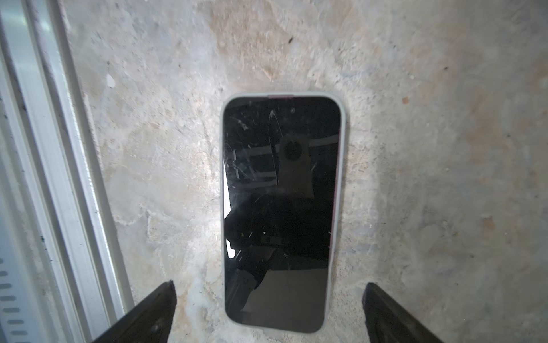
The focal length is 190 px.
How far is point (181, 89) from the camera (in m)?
0.128
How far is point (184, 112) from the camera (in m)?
0.131
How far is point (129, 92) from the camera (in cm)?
13.3
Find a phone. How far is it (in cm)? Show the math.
Location: (282, 131)
Opposite edges: (273, 328), (284, 93)
Apparent span = sqrt((284 - 273)^2 + (328 - 93)^2) = 235 px
Actual span: about 14.7 cm
Depth = focal length * actual span / apparent span = 190 * 14.7 / 235 = 11.9 cm
